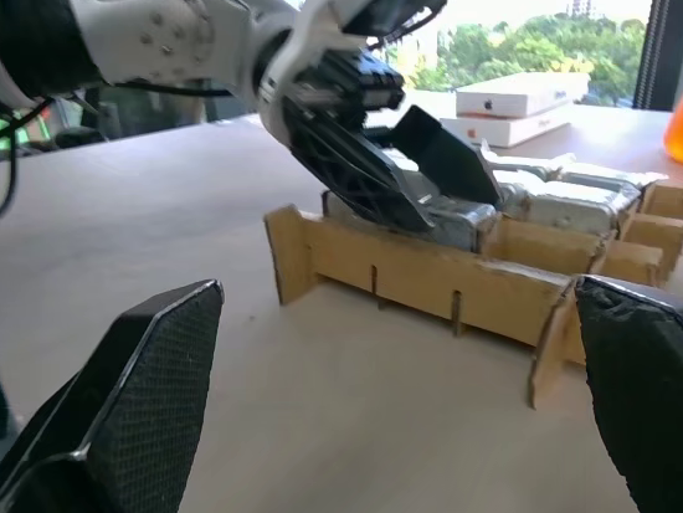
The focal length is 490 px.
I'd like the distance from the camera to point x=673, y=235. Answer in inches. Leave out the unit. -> 9.4
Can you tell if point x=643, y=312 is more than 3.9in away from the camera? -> No.
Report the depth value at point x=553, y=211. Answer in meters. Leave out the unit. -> 0.239
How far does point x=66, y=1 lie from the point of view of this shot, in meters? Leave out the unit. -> 0.236
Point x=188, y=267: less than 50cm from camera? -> Yes.
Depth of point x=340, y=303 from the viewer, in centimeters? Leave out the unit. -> 25.5
